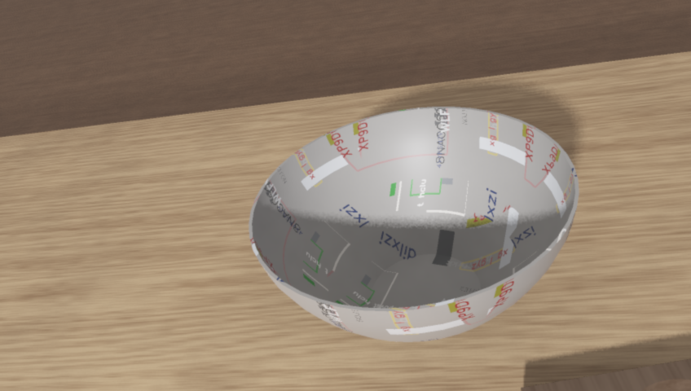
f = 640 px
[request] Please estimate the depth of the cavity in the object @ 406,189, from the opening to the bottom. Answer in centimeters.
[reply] 6 cm
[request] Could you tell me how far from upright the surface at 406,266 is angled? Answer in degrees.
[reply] 90 deg
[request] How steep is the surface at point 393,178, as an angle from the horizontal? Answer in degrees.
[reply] 55 deg
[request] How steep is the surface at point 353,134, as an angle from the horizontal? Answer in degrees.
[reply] 80 deg
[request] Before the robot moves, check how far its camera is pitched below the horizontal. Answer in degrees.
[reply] 35 deg
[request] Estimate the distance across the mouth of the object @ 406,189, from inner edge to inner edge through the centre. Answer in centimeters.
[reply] 14 cm
